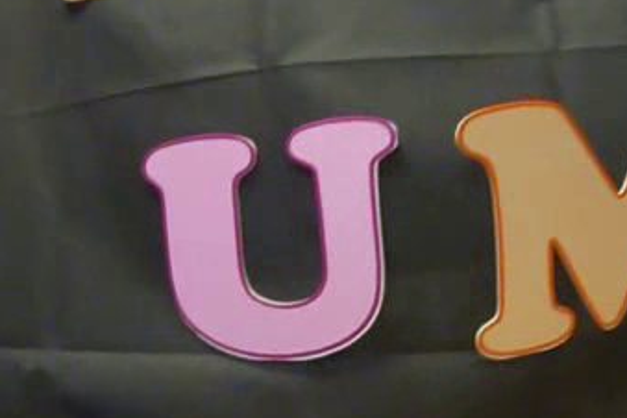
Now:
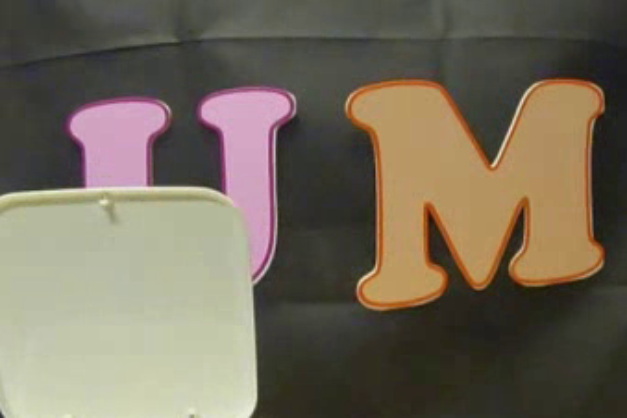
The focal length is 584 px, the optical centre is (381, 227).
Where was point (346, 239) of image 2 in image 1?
[461, 282]
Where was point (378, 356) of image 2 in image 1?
[499, 406]
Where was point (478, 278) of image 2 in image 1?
[608, 317]
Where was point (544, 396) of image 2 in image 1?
out of view
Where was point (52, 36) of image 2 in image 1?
[119, 69]
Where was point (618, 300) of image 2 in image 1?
out of view
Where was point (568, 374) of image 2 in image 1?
out of view
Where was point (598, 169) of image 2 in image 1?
out of view
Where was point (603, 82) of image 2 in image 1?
out of view
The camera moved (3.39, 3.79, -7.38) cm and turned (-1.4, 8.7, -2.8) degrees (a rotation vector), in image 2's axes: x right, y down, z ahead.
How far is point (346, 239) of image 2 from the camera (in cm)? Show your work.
In image 1: (461, 282)
Lens distortion: too large to triangulate
Estimated depth ~ 72.2 cm
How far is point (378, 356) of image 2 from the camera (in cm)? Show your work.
In image 1: (499, 406)
Lens distortion: too large to triangulate
Estimated depth ~ 73.3 cm
